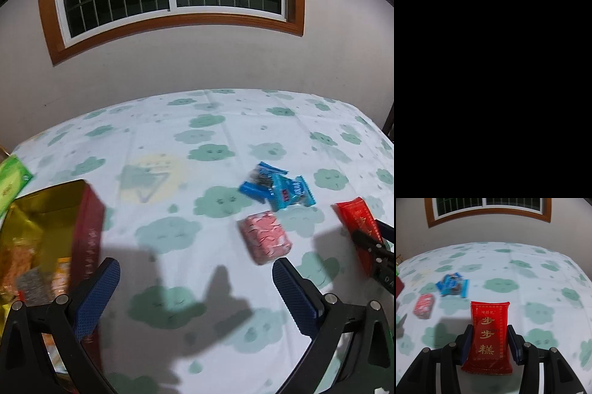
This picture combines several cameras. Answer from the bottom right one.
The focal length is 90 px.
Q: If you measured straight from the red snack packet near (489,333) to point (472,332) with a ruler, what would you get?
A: About 2.0 cm
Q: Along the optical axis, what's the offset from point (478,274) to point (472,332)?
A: About -11.7 cm
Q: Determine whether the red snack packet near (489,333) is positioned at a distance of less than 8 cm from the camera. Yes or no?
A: No
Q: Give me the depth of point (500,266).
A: About 24.2 cm
